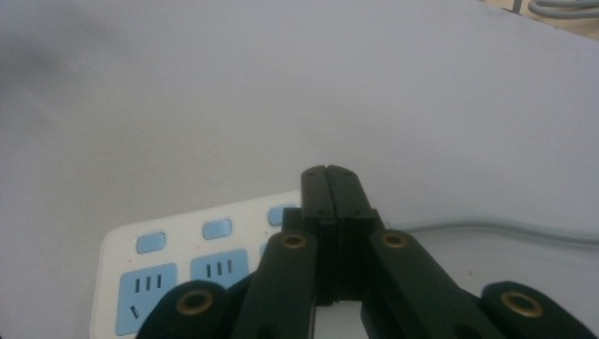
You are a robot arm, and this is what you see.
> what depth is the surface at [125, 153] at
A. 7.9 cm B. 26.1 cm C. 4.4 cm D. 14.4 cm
B
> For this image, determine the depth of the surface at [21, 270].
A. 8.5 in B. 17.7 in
A
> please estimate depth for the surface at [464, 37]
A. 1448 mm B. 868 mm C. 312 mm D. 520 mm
C
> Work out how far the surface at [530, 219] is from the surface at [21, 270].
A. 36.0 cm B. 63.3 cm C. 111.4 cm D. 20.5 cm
A
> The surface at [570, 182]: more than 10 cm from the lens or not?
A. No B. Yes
B
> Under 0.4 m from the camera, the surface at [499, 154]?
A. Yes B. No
A
